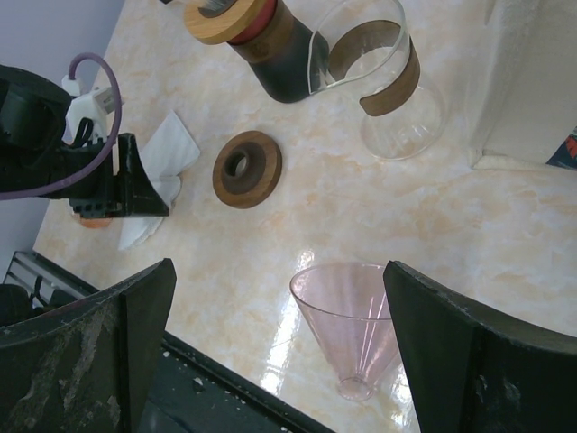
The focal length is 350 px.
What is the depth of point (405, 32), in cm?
24.0
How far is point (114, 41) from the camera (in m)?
0.73
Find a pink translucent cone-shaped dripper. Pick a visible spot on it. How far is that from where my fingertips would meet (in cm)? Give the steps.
Where the fingertips would meet: at (279, 267), depth: about 14.9 cm
Pink translucent cone-shaped dripper: at (341, 297), depth: about 34.8 cm
Forward = object depth - fingertip depth = 34.8 - 14.9 = 19.9 cm
Right of the fingertips: about 5.6 cm
Down from the fingertips: about 5.6 cm
Total distance = sqrt(forward^2 + right^2 + down^2) = sqrt(19.9^2 + 5.6^2 + 5.6^2) = 21.4 cm
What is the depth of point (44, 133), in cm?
31.3
